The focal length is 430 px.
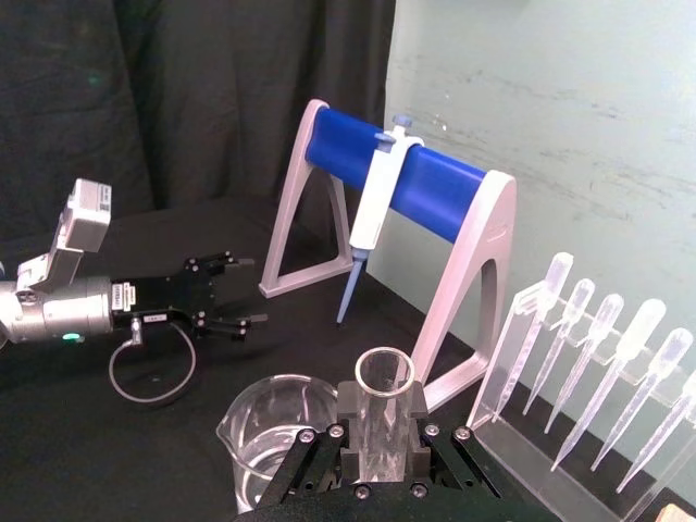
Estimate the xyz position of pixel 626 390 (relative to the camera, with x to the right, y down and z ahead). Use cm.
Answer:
(47.0, 21.7, 71.3)

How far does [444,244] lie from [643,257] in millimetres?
384

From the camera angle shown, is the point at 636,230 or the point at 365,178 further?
the point at 636,230

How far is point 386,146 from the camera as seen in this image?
0.41 metres

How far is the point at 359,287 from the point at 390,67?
0.53 m

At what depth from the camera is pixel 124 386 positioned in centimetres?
47.4

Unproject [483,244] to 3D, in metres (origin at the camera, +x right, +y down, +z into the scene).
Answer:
(0.120, -0.016, 0.379)

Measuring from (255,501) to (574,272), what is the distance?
2.124 feet

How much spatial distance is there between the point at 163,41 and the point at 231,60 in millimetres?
115

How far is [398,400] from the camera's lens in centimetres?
13.3

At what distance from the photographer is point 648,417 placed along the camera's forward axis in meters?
0.70

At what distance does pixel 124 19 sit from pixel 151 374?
1.782ft

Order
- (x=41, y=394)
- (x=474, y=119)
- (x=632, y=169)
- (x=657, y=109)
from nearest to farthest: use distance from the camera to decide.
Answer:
(x=41, y=394) < (x=657, y=109) < (x=632, y=169) < (x=474, y=119)

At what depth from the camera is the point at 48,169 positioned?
684mm

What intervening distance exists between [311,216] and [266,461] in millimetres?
703

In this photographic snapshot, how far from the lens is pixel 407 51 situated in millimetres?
886

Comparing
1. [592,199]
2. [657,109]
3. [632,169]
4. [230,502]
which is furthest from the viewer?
[592,199]

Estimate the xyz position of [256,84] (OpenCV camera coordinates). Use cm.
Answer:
(-17.4, -33.9, 81.3)

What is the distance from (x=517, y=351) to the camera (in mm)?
402

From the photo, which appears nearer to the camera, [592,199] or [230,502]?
[230,502]

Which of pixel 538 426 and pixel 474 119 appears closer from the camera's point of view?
pixel 538 426

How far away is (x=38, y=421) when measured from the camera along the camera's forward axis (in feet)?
1.41

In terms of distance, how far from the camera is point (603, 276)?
0.70 metres
